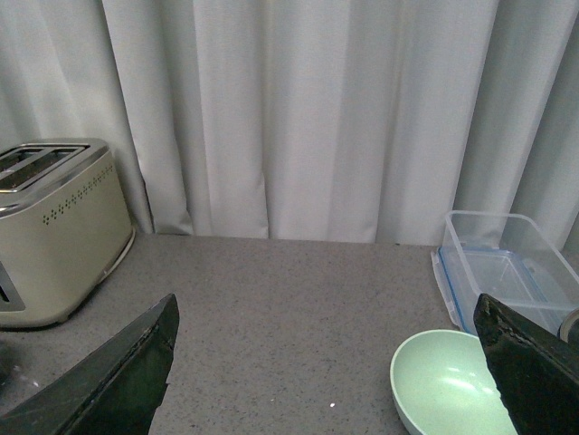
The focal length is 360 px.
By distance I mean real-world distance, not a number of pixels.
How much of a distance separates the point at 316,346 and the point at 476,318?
14.44 inches

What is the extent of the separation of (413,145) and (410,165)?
0.111ft

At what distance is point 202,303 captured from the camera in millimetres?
514

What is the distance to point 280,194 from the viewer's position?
0.617 meters

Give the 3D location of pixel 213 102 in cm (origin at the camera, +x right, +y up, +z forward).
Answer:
(-11.1, 17.4, 52.4)

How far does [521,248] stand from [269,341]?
1.441 ft

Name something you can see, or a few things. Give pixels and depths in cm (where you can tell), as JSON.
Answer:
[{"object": "clear container", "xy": [506, 263]}, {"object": "green bowl", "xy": [448, 385], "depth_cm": 38.9}]

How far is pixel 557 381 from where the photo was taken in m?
0.072

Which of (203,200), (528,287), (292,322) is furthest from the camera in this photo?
(203,200)

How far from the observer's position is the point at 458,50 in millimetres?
481

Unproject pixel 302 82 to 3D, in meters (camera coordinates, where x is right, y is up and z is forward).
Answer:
(0.018, 0.200, 0.516)

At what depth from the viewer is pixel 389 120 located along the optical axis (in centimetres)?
55.4

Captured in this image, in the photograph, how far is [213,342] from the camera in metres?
0.452

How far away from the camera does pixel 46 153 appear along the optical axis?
0.531m

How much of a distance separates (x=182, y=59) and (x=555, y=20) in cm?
50.2

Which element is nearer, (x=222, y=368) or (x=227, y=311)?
(x=222, y=368)

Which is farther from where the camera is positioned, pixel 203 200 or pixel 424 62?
pixel 203 200

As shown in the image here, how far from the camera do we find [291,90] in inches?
20.66
